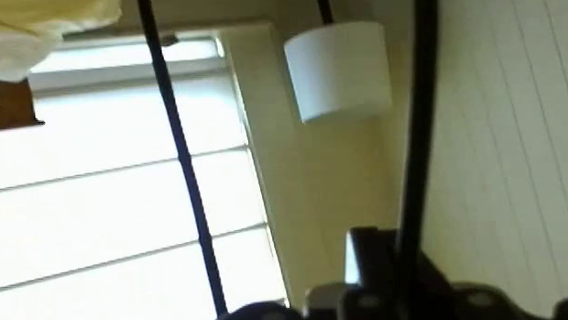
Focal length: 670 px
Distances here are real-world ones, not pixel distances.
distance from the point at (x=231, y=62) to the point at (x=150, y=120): 0.3 meters
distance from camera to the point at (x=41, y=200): 1.8 meters
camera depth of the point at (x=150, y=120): 2.0 meters
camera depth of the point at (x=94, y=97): 1.9 meters
